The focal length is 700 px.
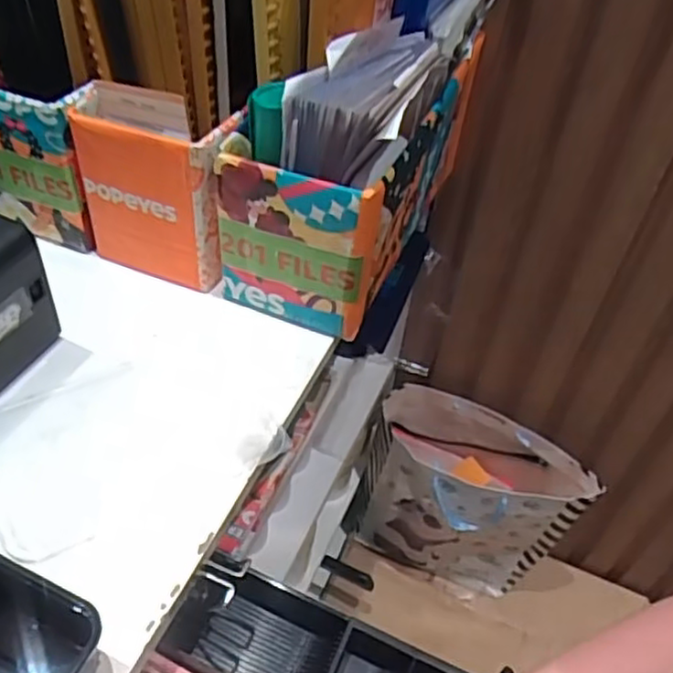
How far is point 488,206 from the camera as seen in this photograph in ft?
3.175

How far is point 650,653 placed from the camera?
1.179 feet

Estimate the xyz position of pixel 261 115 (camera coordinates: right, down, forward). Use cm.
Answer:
(-5.9, -16.8, 54.7)

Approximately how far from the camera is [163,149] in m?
0.579

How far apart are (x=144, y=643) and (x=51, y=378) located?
9.95 inches

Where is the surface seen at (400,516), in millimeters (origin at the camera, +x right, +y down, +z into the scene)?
(100, 292, 1126)

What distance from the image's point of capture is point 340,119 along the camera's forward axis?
52.2 centimetres

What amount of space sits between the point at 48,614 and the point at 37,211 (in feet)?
1.364

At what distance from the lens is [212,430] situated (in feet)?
1.883

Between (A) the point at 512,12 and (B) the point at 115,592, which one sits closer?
(B) the point at 115,592

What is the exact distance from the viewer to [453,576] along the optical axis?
122.2 cm

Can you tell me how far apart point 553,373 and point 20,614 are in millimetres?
817

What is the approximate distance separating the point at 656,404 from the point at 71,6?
2.853 ft

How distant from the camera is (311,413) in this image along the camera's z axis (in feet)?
2.325

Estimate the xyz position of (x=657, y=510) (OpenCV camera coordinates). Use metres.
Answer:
(0.487, 0.270, 1.111)

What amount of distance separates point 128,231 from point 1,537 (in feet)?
1.019

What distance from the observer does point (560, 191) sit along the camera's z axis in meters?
0.957

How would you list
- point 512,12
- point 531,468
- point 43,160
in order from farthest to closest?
point 531,468, point 512,12, point 43,160

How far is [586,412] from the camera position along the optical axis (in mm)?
1058

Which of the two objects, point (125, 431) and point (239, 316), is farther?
point (239, 316)

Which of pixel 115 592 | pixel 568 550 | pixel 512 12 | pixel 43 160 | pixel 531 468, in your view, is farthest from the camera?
pixel 568 550

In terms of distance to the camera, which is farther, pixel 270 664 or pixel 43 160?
pixel 43 160

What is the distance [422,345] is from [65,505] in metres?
0.651
